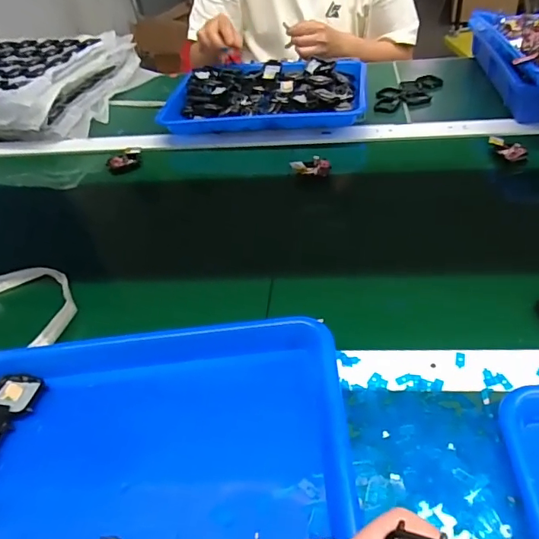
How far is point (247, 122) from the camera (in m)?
0.760
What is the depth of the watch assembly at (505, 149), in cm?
64.8
